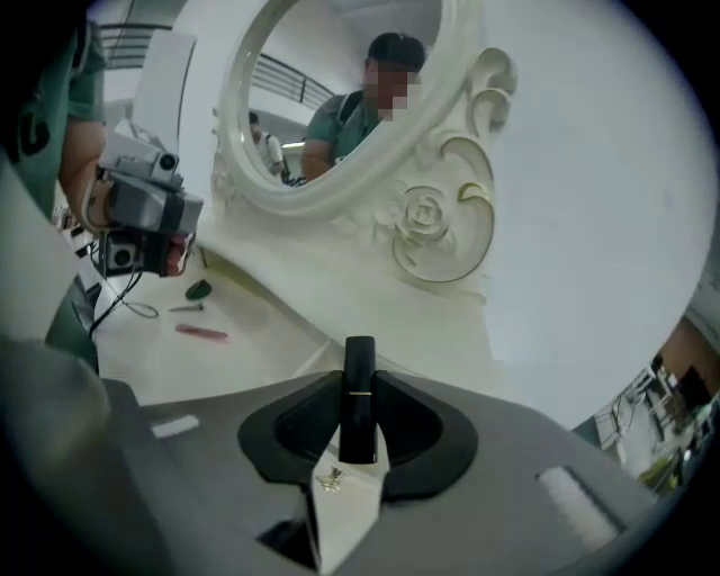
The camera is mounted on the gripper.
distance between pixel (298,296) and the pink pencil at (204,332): 19 centimetres.
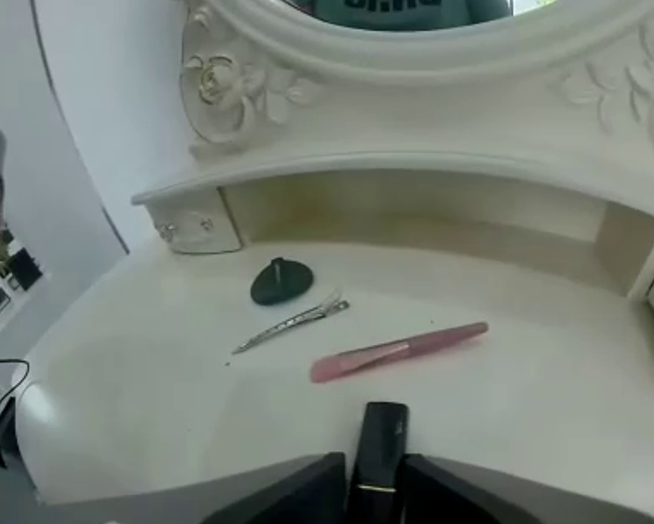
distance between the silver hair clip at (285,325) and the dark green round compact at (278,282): 4 centimetres.
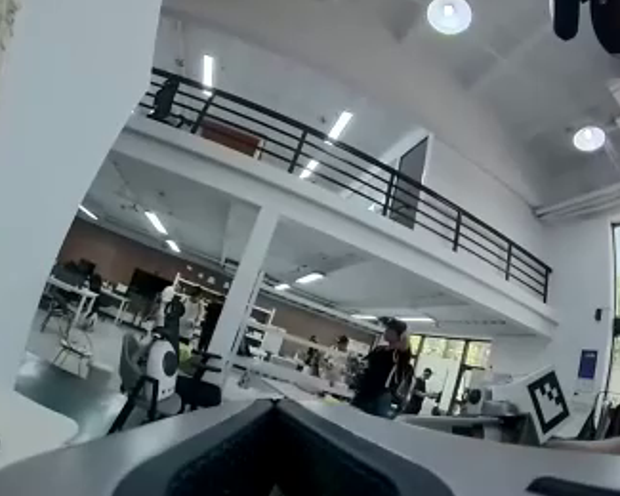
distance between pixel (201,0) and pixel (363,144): 375 centimetres.
